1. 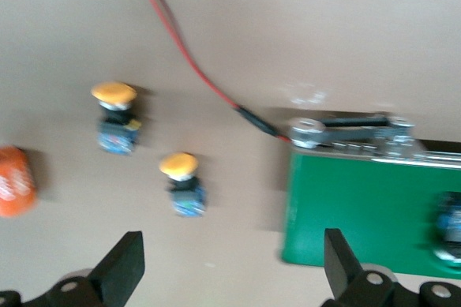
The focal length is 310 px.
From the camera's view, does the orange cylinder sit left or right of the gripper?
Left
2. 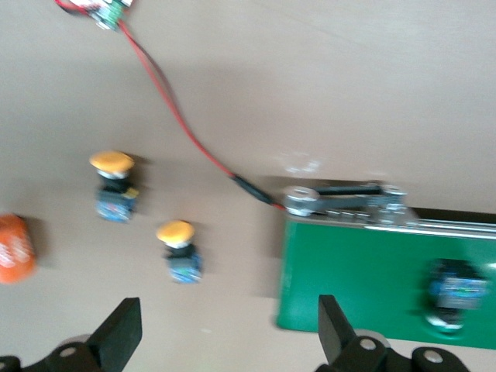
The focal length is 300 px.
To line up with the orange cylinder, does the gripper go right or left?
Left
